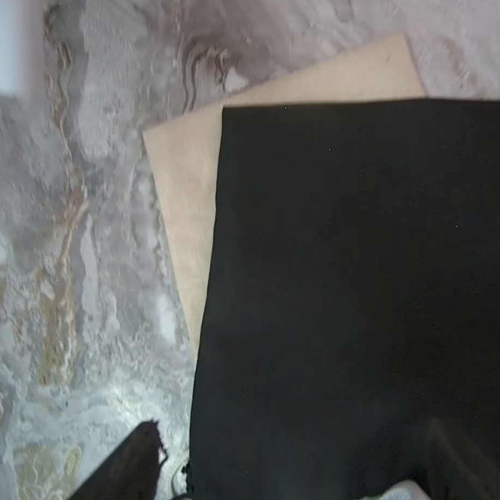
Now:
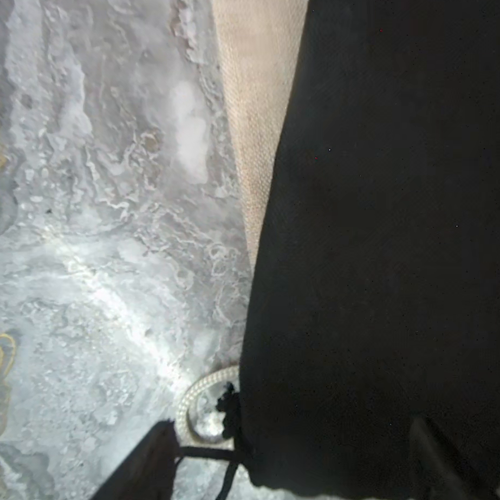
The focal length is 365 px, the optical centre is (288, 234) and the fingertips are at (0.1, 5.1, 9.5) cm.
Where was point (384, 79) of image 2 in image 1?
[247, 281]
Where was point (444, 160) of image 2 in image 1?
[283, 314]
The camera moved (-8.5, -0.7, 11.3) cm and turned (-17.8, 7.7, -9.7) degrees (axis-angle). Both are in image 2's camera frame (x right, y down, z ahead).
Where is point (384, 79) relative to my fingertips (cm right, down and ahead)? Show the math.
In image 1: (247, 281)
Lens distortion: small
Corrected for the turn = (247, 281) rotated by (17.8, -7.7, 9.7) degrees = (197, 154)
Parallax in x = 197 - 384 = -187 px
Pixels from centre = 197 - 288 = -91 px
Depth = (focal length × move right - pixels from centre × move ahead) / parallax = (365 × (-8.5) - (-91) × 11.3) / (-187) = (-3102.5 - (-1028.3)) / (-187) = -2074.2 / (-187) = 11.1 cm
Right of the camera ≈ 2.9 cm
Down from the camera ≈ -4.4 cm
Offset = (right, down, depth) - fingertips = (2.9, -4.4, 11.1) - (0.1, 5.1, 9.5) = (2.8, -9.5, 1.6) cm
Between the fingers? no
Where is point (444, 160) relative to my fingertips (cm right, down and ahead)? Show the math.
In image 1: (283, 314)
Lens distortion: small
Corrected for the turn = (283, 314) rotated by (17.8, -7.7, 9.7) degrees = (230, 194)
Parallax in x = 230 - 444 = -214 px
Pixels from centre = 230 - 288 = -58 px
Depth = (focal length × move right - pixels from centre × move ahead) / parallax = (365 × (-8.5) - (-58) × 11.3) / (-214) = (-3102.5 - (-655.4)) / (-214) = -2447.1 / (-214) = 11.4 cm
Right of the camera ≈ 4.9 cm
Down from the camera ≈ -2.1 cm
Offset = (right, down, depth) - fingertips = (4.9, -2.1, 11.4) - (0.1, 5.1, 9.5) = (4.8, -7.2, 1.9) cm
Between the fingers? no
